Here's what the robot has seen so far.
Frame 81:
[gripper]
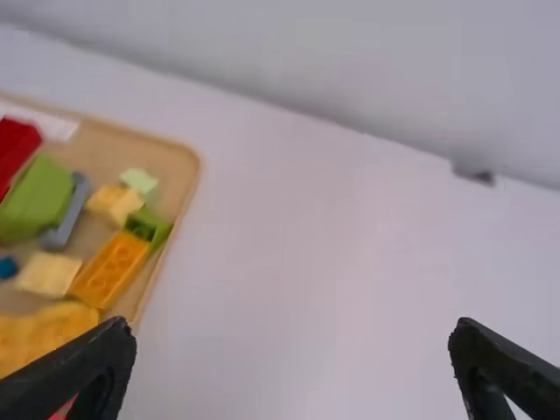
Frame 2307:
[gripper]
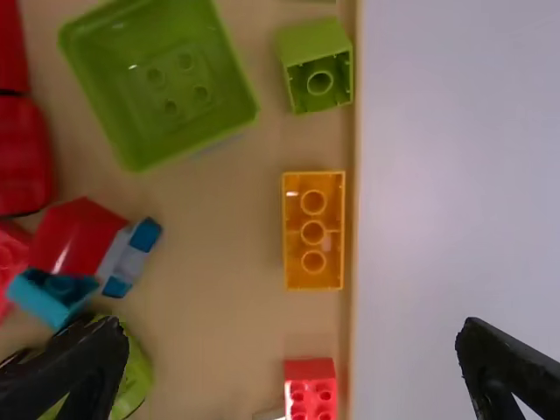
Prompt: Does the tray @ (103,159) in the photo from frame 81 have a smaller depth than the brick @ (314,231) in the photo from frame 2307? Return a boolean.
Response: False

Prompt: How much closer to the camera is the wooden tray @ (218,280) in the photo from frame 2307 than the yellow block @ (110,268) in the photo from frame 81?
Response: 7.9cm.

